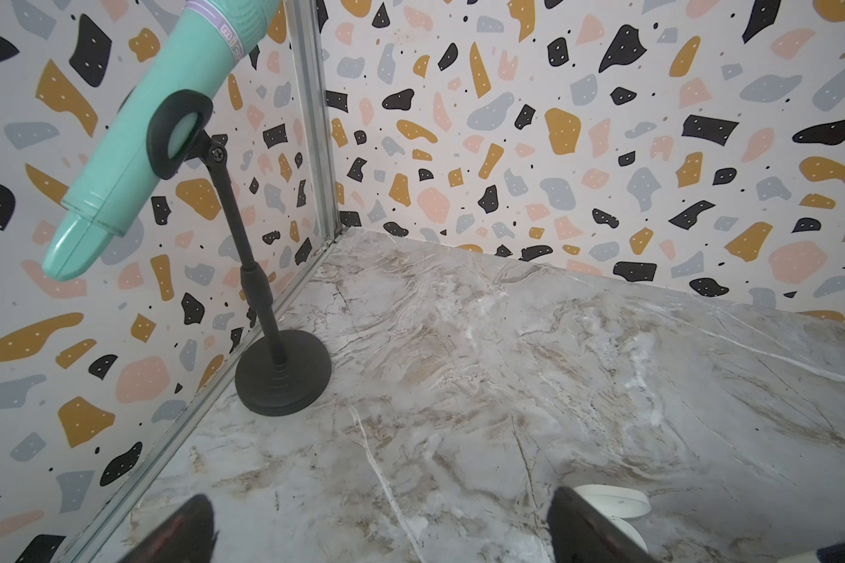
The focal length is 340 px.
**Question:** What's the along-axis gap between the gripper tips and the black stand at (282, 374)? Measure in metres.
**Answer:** 0.262 metres

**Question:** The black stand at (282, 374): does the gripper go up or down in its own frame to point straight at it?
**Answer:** Down

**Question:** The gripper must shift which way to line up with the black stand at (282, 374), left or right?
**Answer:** Left

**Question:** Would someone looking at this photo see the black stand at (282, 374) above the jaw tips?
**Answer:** Yes

